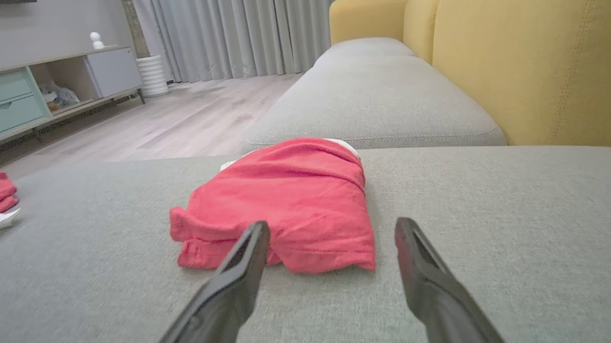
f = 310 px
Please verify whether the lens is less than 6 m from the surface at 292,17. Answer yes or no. Yes
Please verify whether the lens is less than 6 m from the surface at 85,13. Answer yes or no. Yes
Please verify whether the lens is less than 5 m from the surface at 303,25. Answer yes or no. Yes
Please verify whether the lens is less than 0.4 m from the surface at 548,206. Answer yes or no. Yes
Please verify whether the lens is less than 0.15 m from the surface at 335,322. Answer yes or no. No
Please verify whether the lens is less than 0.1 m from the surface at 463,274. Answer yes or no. No
